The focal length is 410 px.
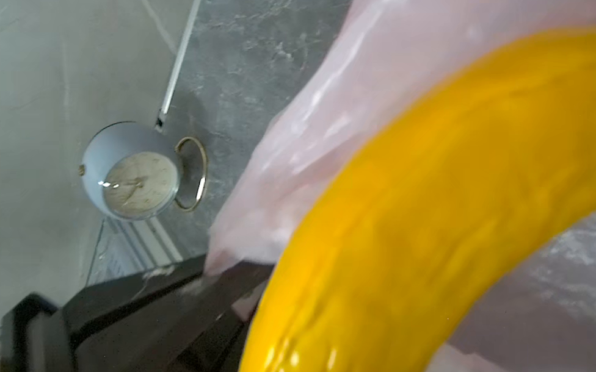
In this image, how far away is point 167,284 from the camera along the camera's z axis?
138mm

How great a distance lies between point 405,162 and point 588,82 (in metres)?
0.025

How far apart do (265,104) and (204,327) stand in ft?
0.842

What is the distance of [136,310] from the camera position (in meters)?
0.134

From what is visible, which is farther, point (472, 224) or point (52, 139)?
point (52, 139)

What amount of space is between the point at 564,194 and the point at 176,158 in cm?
38.9

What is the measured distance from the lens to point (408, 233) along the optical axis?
0.056m

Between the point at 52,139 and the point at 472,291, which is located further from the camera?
the point at 52,139

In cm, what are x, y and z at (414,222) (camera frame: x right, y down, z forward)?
(1.6, 0.5, 5.6)

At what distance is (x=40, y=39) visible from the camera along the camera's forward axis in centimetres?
43.7

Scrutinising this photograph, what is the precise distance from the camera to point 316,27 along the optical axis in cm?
32.4

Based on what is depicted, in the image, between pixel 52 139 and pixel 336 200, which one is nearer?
pixel 336 200

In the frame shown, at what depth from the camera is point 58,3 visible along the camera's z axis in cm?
42.8

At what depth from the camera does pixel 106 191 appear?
0.379m

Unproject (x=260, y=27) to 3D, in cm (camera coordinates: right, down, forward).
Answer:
(-3.3, -12.9, 36.6)

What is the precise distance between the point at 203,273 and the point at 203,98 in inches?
12.34

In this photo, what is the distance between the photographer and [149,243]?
1.643 ft

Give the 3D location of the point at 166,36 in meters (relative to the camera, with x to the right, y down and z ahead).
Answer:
(-0.161, -0.170, 0.516)

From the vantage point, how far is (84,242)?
0.614m

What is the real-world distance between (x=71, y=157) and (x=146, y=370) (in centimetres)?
48.5

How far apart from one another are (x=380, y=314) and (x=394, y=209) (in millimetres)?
14
